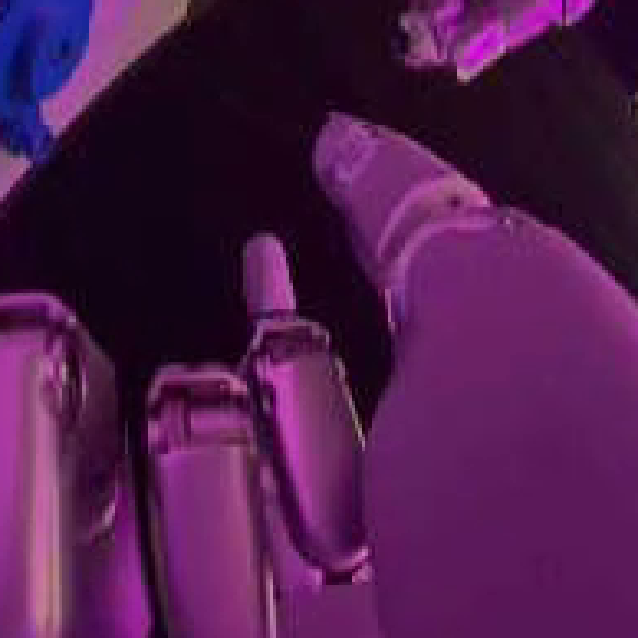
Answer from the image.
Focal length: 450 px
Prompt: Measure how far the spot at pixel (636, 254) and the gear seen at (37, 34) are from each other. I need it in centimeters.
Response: My estimate is 186.0 cm.

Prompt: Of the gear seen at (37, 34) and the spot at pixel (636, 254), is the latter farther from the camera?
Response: yes

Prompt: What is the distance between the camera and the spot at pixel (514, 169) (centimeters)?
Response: The depth is 111.6 cm.

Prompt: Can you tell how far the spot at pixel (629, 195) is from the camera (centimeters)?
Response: The spot at pixel (629, 195) sits about 157.9 cm away.

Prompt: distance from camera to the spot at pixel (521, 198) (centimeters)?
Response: 108.4 cm from the camera.

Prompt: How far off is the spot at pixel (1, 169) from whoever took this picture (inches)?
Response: It's about 7.4 in away.

